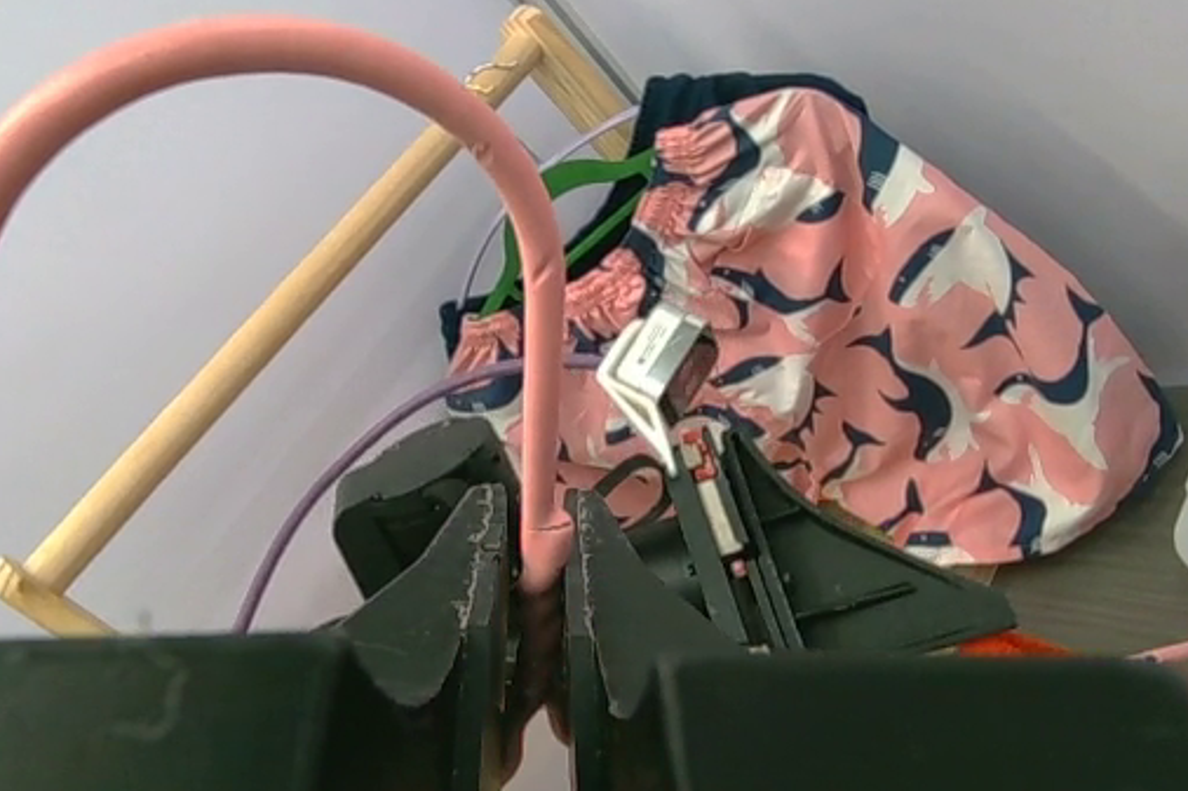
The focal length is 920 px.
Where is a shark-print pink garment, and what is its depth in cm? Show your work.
Pixel: (930, 379)
Endpoints: (649, 191), (1129, 490)
Size in the image = √((1129 - 649)² + (490 - 191)²) = 566 px
Actual size ≈ 41.3 cm
Depth = focal length · actual size / size in the image = 920 · 41.3 / 566 = 67.1 cm
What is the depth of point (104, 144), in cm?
70.1
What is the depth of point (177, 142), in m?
0.726
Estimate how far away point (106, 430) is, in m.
0.701
